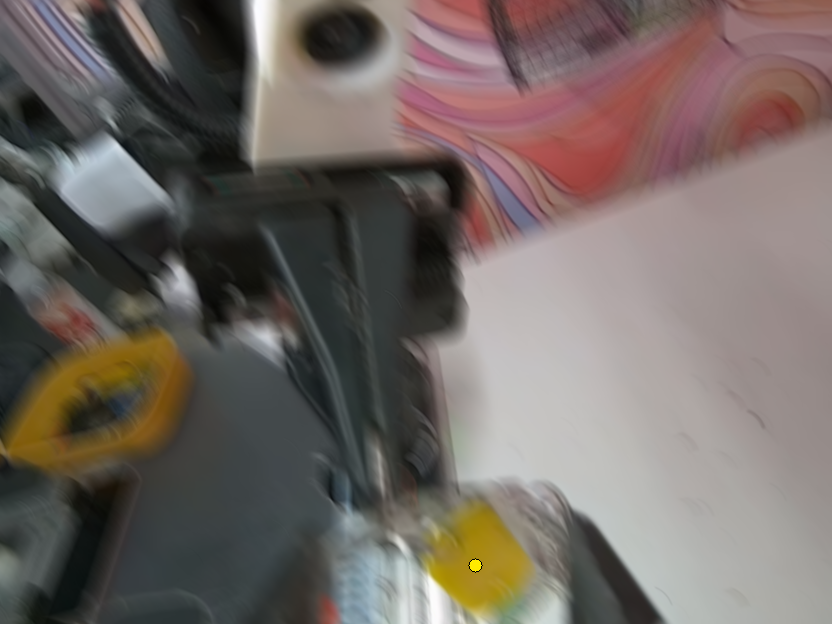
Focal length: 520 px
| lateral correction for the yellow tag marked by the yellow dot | right |
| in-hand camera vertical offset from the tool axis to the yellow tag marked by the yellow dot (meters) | 0.038 down |
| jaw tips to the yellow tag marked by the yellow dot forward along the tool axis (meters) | 0.022 |
